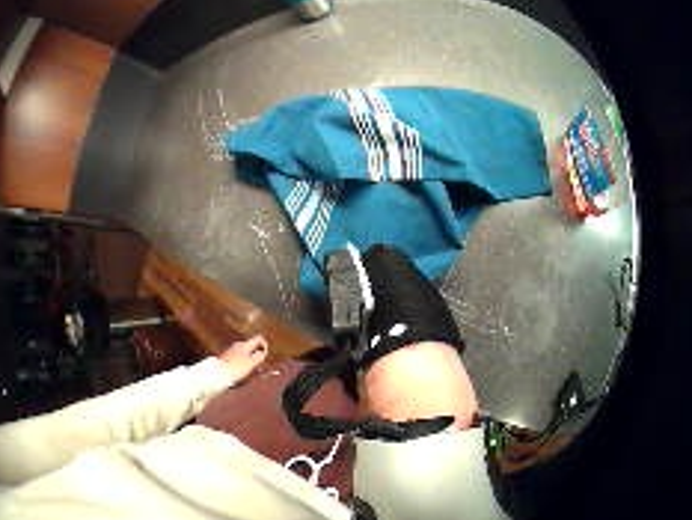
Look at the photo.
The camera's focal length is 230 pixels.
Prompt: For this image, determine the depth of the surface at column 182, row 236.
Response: About 16.4 inches

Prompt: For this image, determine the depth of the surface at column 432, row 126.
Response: About 9.9 inches

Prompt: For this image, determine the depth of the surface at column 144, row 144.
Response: About 19.4 inches

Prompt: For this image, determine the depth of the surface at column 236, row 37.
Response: About 14.9 inches

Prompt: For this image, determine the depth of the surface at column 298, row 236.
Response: About 13.1 inches

